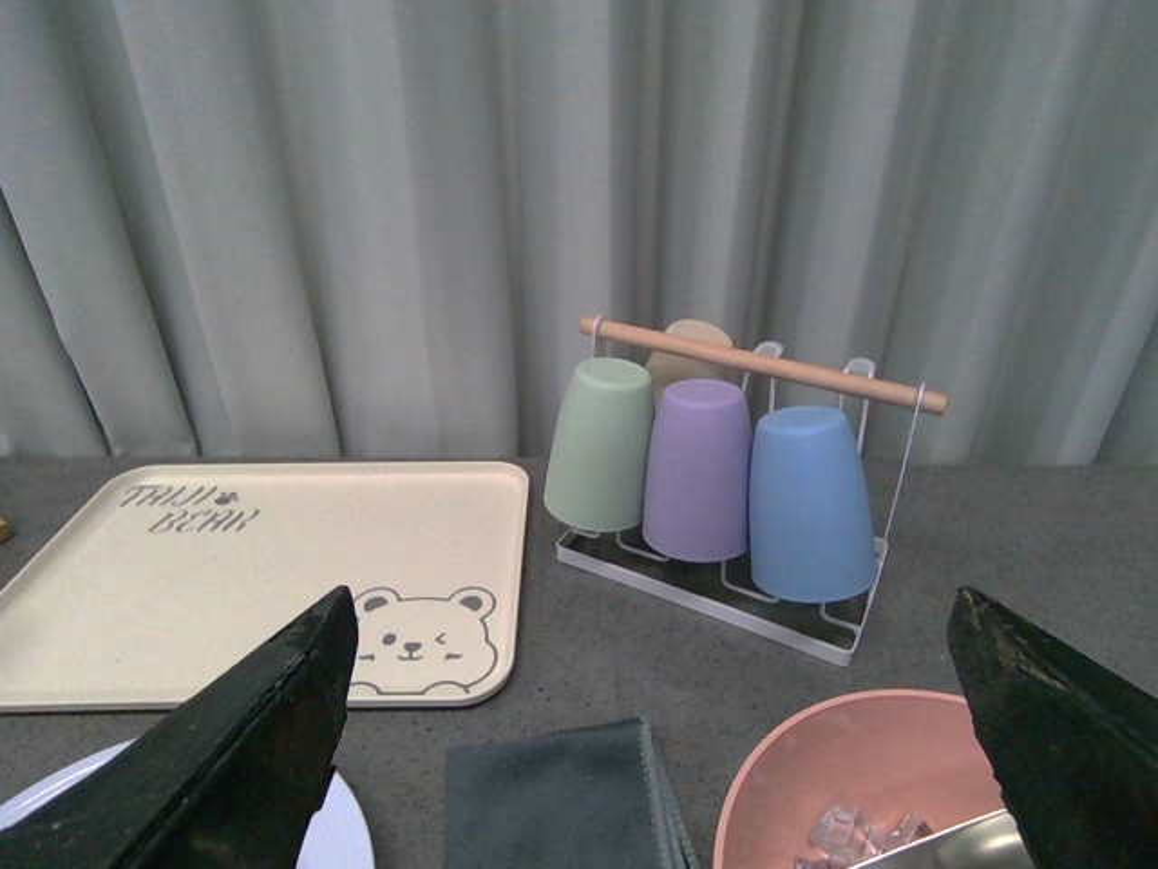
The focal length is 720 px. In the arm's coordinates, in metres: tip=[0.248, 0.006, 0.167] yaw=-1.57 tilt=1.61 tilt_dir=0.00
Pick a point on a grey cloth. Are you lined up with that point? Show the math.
Grey cloth: at (552, 797)
Where the gripper would land, going straight down: below the picture
Offset right in the picture ~ -0.030 m
Offset up in the picture ~ 0.171 m
Picture right, in the arm's axes = (cos(yaw), sin(yaw)) = (cos(-1.57), sin(-1.57)) = (0.001, -1.000)
Picture up, in the arm's axes = (-sin(yaw), cos(yaw)) = (1.000, 0.001)
Move = offset right * picture right + offset up * picture up = -0.030 * (0.001, -1.000) + 0.171 * (1.000, 0.001) = (0.171, 0.030) m
New position = tip + move = (0.248, 0.006) + (0.171, 0.030) = (0.419, 0.036) m
Length of the move = sqrt(0.171**2 + 0.030**2) = 0.174 m
Lined up (within 0.02 m)? 0.174 >= 0.02, so no
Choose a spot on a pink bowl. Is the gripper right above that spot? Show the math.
Pink bowl: at (853, 788)
Where the gripper would land, going straight down: below the picture
Offset right in the picture ~ 0.116 m
Offset up in the picture ~ 0.148 m
Picture right, in the arm's axes = (cos(yaw), sin(yaw)) = (cos(-1.57), sin(-1.57)) = (0.001, -1.000)
Picture up, in the arm's axes = (-sin(yaw), cos(yaw)) = (1.000, 0.001)
Move = offset right * picture right + offset up * picture up = 0.116 * (0.001, -1.000) + 0.148 * (1.000, 0.001) = (0.148, -0.116) m
New position = tip + move = (0.248, 0.006) + (0.148, -0.116) = (0.396, -0.110) m
Length of the move = sqrt(0.148**2 + (-0.116)**2) = 0.188 m
Lined up (within 0.02 m)? 0.188 >= 0.02, so no
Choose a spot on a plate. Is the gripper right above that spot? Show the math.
Plate: at (346, 831)
Where the gripper would land, going straight down: below the picture
Offset right in the picture ~ -0.128 m
Offset up in the picture ~ 0.140 m
Picture right, in the arm's axes = (cos(yaw), sin(yaw)) = (cos(-1.57), sin(-1.57)) = (0.001, -1.000)
Picture up, in the arm's axes = (-sin(yaw), cos(yaw)) = (1.000, 0.001)
Move = offset right * picture right + offset up * picture up = -0.128 * (0.001, -1.000) + 0.140 * (1.000, 0.001) = (0.140, 0.128) m
New position = tip + move = (0.248, 0.006) + (0.140, 0.128) = (0.388, 0.134) m
Length of the move = sqrt(0.140**2 + 0.128**2) = 0.190 m
Lined up (within 0.02 m)? 0.190 >= 0.02, so no
